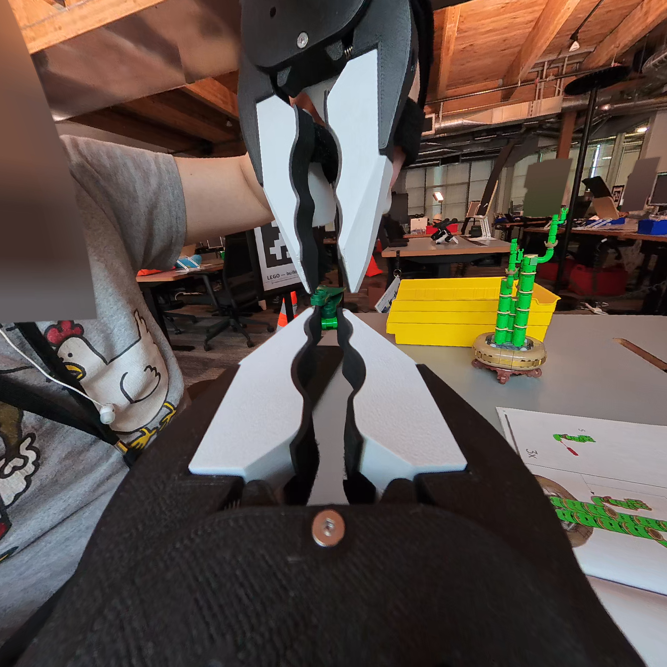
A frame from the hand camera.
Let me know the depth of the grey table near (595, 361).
46.8 cm.
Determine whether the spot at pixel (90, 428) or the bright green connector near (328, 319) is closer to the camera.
The bright green connector near (328, 319).
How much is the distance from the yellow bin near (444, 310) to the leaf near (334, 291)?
44.2 cm.
